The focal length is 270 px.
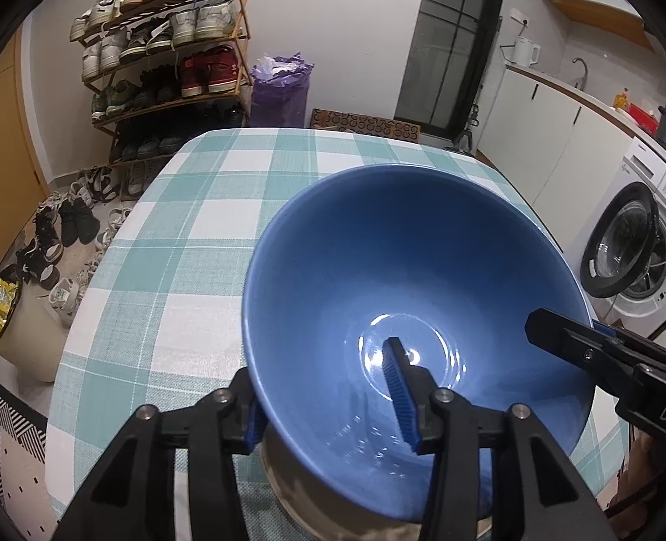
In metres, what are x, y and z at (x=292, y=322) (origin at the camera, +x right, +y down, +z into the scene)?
(-0.016, 0.020, 0.105)

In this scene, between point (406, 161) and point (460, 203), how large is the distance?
345 mm

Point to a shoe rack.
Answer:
(160, 72)

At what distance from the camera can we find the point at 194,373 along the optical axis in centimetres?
17.2

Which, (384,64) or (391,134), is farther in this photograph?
(391,134)

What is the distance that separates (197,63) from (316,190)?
900 mm

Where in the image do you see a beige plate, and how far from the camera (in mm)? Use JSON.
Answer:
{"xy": [300, 500], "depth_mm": 103}

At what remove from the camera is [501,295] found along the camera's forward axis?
14.9 cm

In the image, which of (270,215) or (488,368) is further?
(270,215)

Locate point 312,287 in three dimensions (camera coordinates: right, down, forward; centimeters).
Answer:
(-1.0, 0.8, 12.4)

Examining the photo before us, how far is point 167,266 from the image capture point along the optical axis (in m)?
0.232

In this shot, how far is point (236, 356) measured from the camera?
18.8cm

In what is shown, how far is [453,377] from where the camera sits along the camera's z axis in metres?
0.147

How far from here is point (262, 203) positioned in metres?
0.312

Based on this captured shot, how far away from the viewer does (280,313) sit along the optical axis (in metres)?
0.097

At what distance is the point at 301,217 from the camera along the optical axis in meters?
0.112

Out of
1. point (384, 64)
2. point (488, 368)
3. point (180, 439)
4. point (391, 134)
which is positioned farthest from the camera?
point (391, 134)

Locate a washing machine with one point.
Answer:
(636, 251)

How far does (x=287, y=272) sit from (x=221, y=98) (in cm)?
92.0

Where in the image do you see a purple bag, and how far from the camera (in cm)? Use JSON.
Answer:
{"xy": [281, 89], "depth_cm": 65.2}

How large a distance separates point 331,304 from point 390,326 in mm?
44
